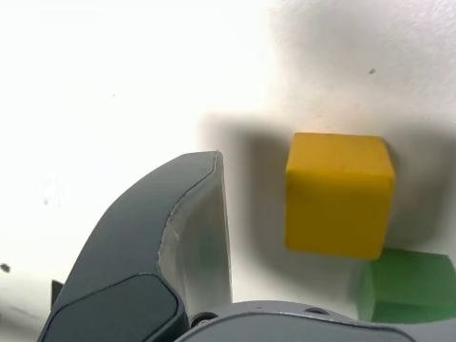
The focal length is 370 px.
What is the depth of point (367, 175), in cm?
13.8
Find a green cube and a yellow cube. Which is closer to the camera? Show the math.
Green cube: pixel (406, 286), depth: about 17.2 cm
Yellow cube: pixel (340, 175), depth: about 14.1 cm
Comparison: 14.1 < 17.2
Answer: yellow cube
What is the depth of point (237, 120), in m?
0.181
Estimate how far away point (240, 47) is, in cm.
16.4
